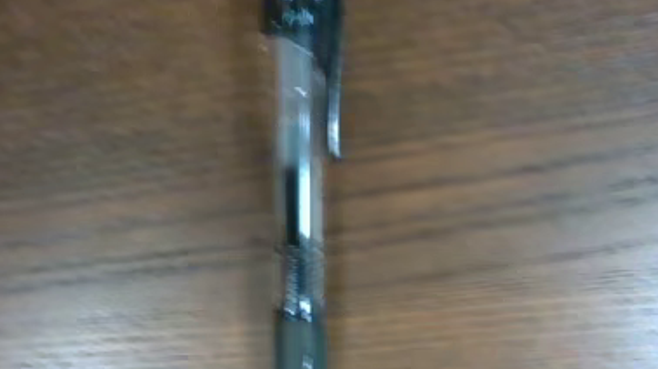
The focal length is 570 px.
> what depth is the spot at pixel (x=510, y=267) at
No need to be exact.
That's 0.12m.
> what depth is the spot at pixel (x=613, y=354) at
No need to be exact.
That's 0.13m.
> what depth is the spot at pixel (x=178, y=108) at
No need to be exact.
That's 0.11m.
> what depth is the spot at pixel (x=382, y=176) at
No need to be exact.
That's 0.12m.
> what depth is the spot at pixel (x=483, y=0) at
No need to be exact.
That's 0.11m.
